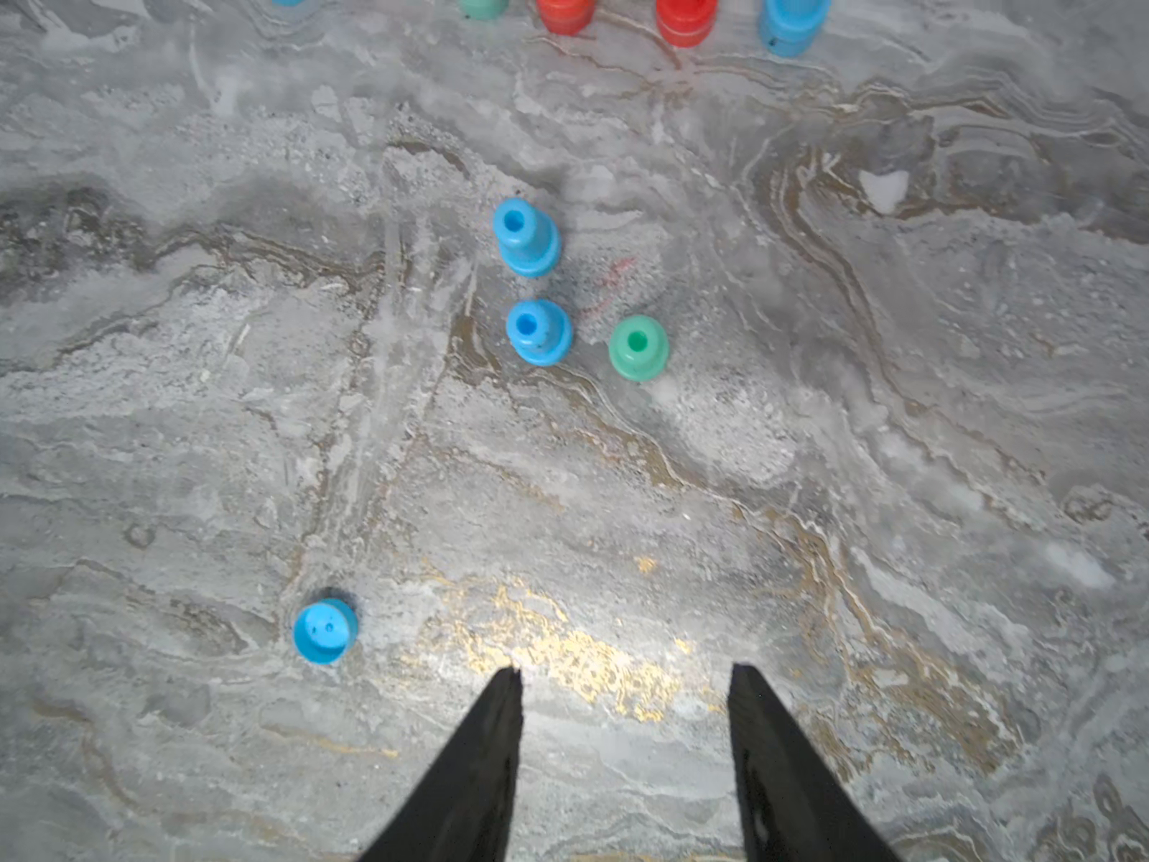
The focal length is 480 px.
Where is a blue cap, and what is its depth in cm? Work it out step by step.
Location: (324, 631)
Edge pixels: (300, 653), (350, 606)
Span in pixels = √((350 - 300)² + (653 - 606)²) = 69 px
Actual span ≈ 3.1 cm
Distance from the camera = focal length × actual span / span in pixels = 480 × 3.1 / 69 = 21.6 cm
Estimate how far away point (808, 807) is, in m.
0.062
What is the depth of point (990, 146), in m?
0.210
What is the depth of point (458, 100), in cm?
21.5
